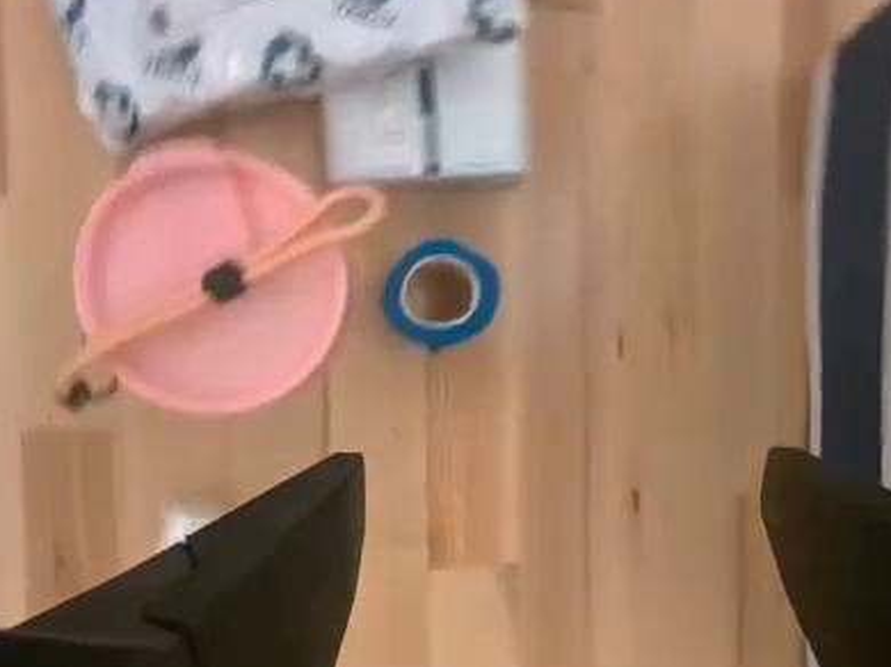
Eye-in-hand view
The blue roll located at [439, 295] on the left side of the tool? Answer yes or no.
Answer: yes
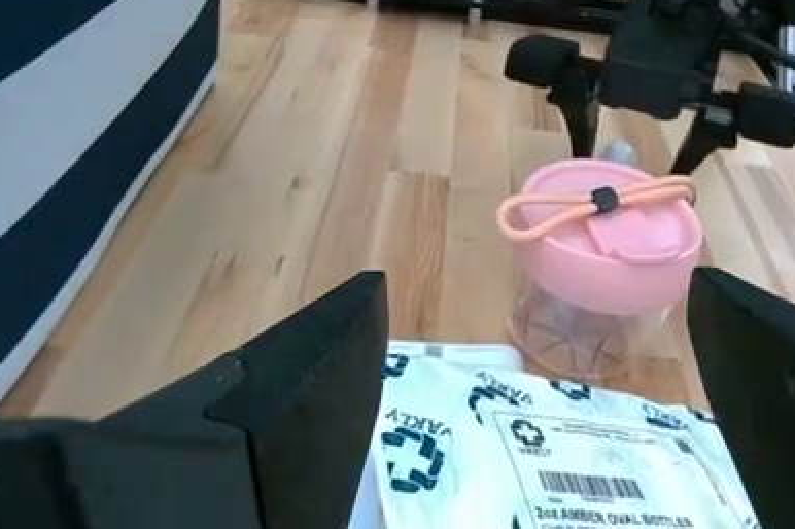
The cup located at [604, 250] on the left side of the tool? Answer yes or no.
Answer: no
